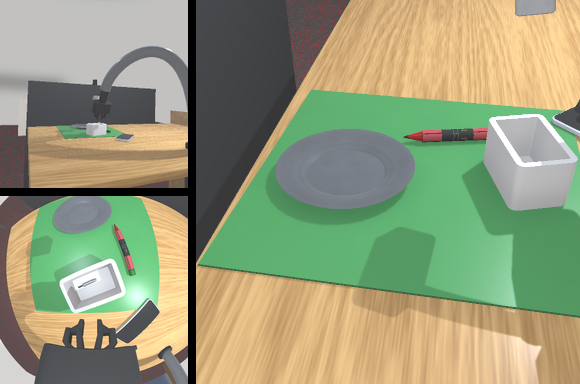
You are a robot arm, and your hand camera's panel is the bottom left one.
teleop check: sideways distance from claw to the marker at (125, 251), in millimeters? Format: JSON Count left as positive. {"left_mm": -76}
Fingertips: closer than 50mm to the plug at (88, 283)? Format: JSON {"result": false}
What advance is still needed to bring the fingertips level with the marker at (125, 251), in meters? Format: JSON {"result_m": 0.120}
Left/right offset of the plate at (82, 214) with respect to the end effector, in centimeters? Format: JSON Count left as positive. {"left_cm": 3.2}
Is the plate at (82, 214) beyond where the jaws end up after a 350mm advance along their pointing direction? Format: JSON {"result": false}
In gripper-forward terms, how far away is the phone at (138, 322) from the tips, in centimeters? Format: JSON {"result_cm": 5.1}
